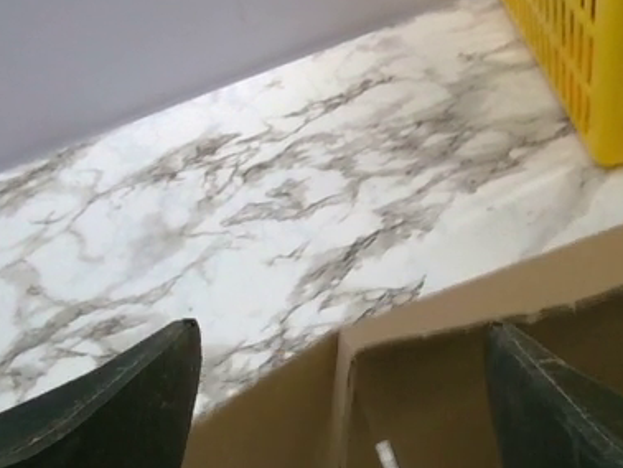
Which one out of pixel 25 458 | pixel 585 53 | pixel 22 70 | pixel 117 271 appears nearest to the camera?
pixel 25 458

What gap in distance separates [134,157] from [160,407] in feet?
1.55

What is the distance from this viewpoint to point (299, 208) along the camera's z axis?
0.49m

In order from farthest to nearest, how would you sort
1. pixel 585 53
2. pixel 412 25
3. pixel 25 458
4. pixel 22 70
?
1. pixel 412 25
2. pixel 22 70
3. pixel 585 53
4. pixel 25 458

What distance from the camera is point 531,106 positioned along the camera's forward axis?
0.51 meters

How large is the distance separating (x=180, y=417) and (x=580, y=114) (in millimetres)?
397

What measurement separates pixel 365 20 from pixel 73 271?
34.7cm

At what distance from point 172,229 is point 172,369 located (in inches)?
15.03

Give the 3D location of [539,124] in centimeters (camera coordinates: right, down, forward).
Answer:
(17.8, -8.5, 49.2)

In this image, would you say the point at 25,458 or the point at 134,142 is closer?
the point at 25,458

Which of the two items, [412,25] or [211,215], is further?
[412,25]

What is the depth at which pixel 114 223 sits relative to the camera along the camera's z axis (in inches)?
20.76

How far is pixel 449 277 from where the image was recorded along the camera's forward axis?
1.385ft

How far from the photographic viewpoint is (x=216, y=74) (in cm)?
61.3

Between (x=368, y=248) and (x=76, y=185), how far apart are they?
270mm

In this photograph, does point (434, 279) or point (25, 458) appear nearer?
point (25, 458)

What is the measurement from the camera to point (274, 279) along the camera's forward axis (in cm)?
45.5

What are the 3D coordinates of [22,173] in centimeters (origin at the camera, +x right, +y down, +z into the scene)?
(-25.5, -5.3, 59.6)

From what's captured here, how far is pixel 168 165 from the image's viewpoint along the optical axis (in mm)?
558

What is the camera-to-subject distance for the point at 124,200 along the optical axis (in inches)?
21.36

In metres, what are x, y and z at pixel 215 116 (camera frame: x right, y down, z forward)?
(-0.085, -0.104, 0.588)

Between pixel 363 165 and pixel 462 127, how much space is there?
8.5 centimetres

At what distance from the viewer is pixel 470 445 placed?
0.22 metres
